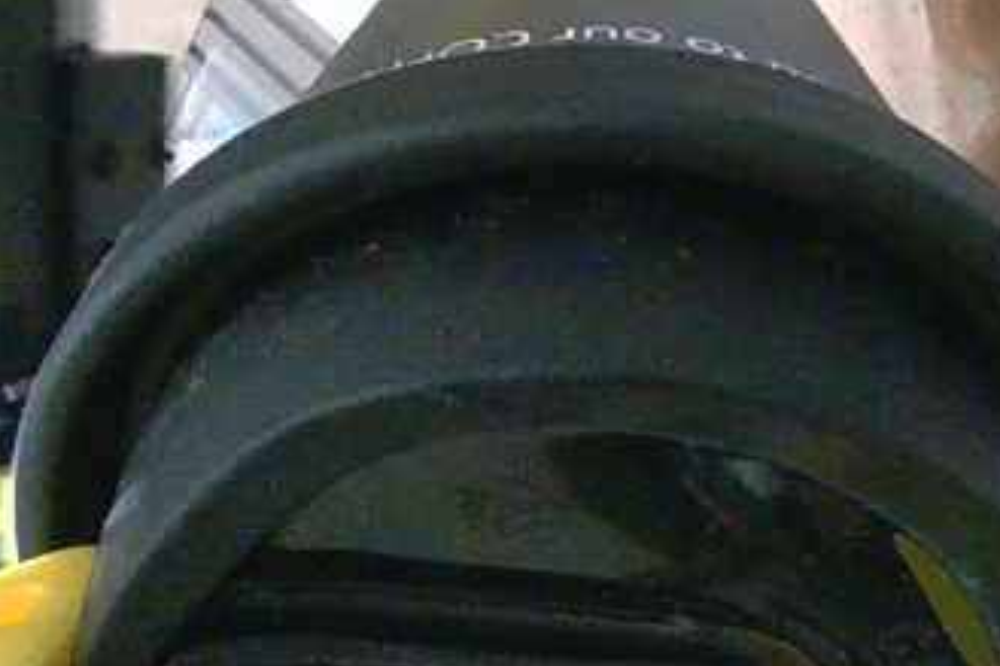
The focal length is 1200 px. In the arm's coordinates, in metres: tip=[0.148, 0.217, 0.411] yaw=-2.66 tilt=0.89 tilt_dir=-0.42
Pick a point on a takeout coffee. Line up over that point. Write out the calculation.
Takeout coffee: pixel (609, 372)
Where the gripper would land: (588, 615)
Offset right in the image ~ 0.023 m
Offset up in the image ~ 0.017 m
Image right, in the arm's axes = (cos(yaw), sin(yaw)) = (cos(-2.66), sin(-2.66)) = (-0.886, -0.463)
Image up, in the arm's axes = (-sin(yaw), cos(yaw)) = (0.463, -0.886)
Move = offset right * image right + offset up * image up = 0.023 * (-0.886, -0.463) + 0.017 * (0.463, -0.886) = (-0.013, -0.026) m
Target = tip + move = (0.148, 0.217) + (-0.013, -0.026) = (0.135, 0.191) m
Distance to move = sqrt((-0.013)**2 + (-0.026)**2) = 0.029 m
Lined up to begin with (within 0.02 m)? 0.029 >= 0.02, so no
